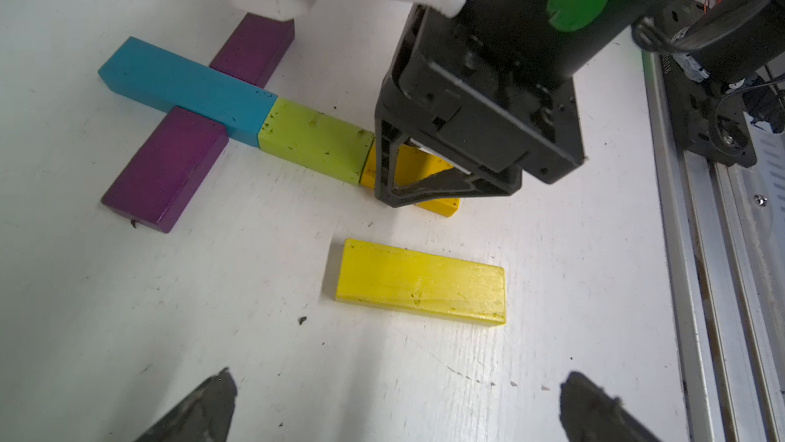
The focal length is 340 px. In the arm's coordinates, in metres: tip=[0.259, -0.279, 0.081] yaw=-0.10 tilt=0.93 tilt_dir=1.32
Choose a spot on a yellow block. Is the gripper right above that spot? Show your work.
Yellow block: at (387, 276)
Spot straight below the gripper: (366, 382)
Gap right in the picture ≈ 0.007 m
Gap up in the picture ≈ 0.046 m
Picture right, in the arm's axes = (cos(yaw), sin(yaw)) = (cos(-0.10), sin(-0.10)) = (0.995, -0.100)
Picture up, in the arm's axes = (-sin(yaw), cos(yaw)) = (0.100, 0.995)
Move = gap right × picture right + gap up × picture up = 0.007 × (0.995, -0.100) + 0.046 × (0.100, 0.995) = (0.012, 0.045) m
Target = tip + move = (0.259, -0.279) + (0.012, 0.045) = (0.271, -0.234) m
Distance to move = √(0.012² + 0.045²) = 0.047 m
Lined up (within 0.02 m)? 0.047 ≥ 0.02, so no
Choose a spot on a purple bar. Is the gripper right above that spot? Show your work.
Purple bar: at (151, 191)
Spot straight below the gripper: (366, 382)
Gap right in the picture ≈ -0.110 m
Gap up in the picture ≈ 0.079 m
Picture right, in the arm's axes = (cos(yaw), sin(yaw)) = (cos(-0.10), sin(-0.10)) = (0.995, -0.100)
Picture up, in the arm's axes = (-sin(yaw), cos(yaw)) = (0.100, 0.995)
Move = gap right × picture right + gap up × picture up = -0.110 × (0.995, -0.100) + 0.079 × (0.100, 0.995) = (-0.102, 0.090) m
Target = tip + move = (0.259, -0.279) + (-0.102, 0.090) = (0.157, -0.189) m
Distance to move = √((-0.102)² + 0.090²) = 0.136 m
Lined up (within 0.02 m)? 0.136 ≥ 0.02, so no
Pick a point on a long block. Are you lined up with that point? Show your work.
Long block: at (307, 137)
Spot straight below the gripper: (366, 382)
Gap right in the picture ≈ -0.040 m
Gap up in the picture ≈ 0.118 m
Picture right, in the arm's axes = (cos(yaw), sin(yaw)) = (cos(-0.10), sin(-0.10)) = (0.995, -0.100)
Picture up, in the arm's axes = (-sin(yaw), cos(yaw)) = (0.100, 0.995)
Move = gap right × picture right + gap up × picture up = -0.040 × (0.995, -0.100) + 0.118 × (0.100, 0.995) = (-0.028, 0.121) m
Target = tip + move = (0.259, -0.279) + (-0.028, 0.121) = (0.231, -0.158) m
Distance to move = √((-0.028)² + 0.121²) = 0.124 m
Lined up (within 0.02 m)? 0.124 ≥ 0.02, so no
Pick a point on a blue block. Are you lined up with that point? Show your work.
Blue block: at (151, 75)
Spot straight below the gripper: (366, 382)
Gap right in the picture ≈ -0.127 m
Gap up in the picture ≈ 0.145 m
Picture right, in the arm's axes = (cos(yaw), sin(yaw)) = (cos(-0.10), sin(-0.10)) = (0.995, -0.100)
Picture up, in the arm's axes = (-sin(yaw), cos(yaw)) = (0.100, 0.995)
Move = gap right × picture right + gap up × picture up = -0.127 × (0.995, -0.100) + 0.145 × (0.100, 0.995) = (-0.112, 0.157) m
Target = tip + move = (0.259, -0.279) + (-0.112, 0.157) = (0.147, -0.122) m
Distance to move = √((-0.112)² + 0.157²) = 0.193 m
Lined up (within 0.02 m)? 0.193 ≥ 0.02, so no
